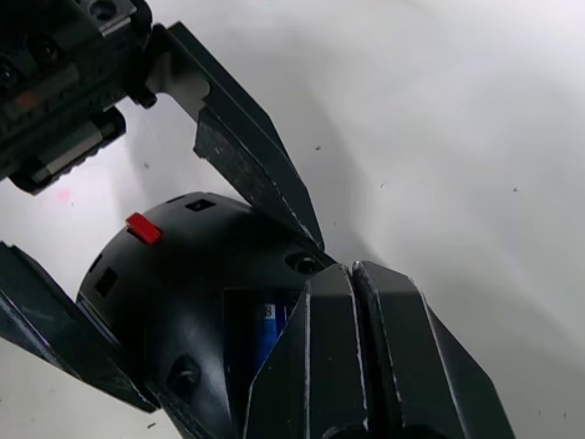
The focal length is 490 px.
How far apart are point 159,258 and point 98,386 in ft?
0.125

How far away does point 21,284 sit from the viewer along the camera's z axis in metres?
0.108

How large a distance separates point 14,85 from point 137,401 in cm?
8.0

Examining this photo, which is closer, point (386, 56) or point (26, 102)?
point (26, 102)

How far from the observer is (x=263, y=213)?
146mm

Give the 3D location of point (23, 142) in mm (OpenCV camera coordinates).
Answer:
(-73, -21, 134)

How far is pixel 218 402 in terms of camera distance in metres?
0.105

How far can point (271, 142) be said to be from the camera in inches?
5.55

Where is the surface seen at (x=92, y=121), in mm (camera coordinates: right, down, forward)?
(-62, -30, 154)

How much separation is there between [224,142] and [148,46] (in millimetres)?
38

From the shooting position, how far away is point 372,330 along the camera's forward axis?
72 mm

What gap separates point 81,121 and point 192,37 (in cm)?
4.2

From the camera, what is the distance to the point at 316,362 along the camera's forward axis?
64 mm

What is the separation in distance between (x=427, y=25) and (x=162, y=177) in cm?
15.4

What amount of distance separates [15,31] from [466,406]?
0.412 feet

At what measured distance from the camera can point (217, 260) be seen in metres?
0.126

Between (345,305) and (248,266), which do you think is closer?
(345,305)

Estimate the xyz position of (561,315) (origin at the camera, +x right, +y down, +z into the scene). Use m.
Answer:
(0.079, 0.028, 0.139)

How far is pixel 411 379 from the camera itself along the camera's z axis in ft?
0.201

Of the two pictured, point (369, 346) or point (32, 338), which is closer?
point (369, 346)

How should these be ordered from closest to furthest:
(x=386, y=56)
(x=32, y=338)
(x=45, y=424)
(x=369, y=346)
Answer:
(x=369, y=346) < (x=32, y=338) < (x=45, y=424) < (x=386, y=56)

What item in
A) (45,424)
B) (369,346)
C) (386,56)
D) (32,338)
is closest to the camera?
(369,346)

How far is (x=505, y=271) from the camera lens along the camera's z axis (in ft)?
0.495
